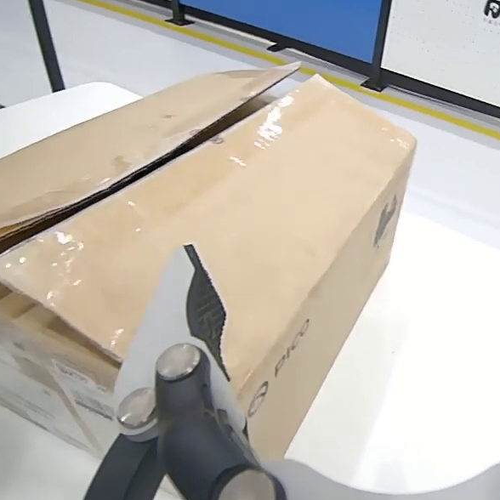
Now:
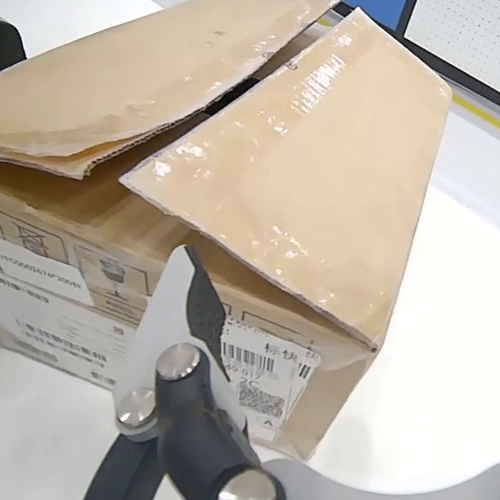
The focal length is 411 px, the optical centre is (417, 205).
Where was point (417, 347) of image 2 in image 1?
[414, 383]
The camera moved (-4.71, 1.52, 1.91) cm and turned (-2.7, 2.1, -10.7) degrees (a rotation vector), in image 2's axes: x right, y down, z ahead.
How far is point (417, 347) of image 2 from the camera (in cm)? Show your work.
Same point in image 1: (414, 383)
Lens distortion: small
With the camera's turn undone = (414, 383) rotated by (2.7, -2.1, 10.7) degrees = (369, 356)
Parallax in x = 369 - 417 = -48 px
Pixels from centre = 369 - 417 = -48 px
Depth = (focal length * move right - pixels from centre * move ahead) / parallax = (411 * (-4.71) - (-48) * 1.91) / (-48) = (-1935.81 - (-91.68)) / (-48) = -1844.13 / (-48) = 38.4 cm
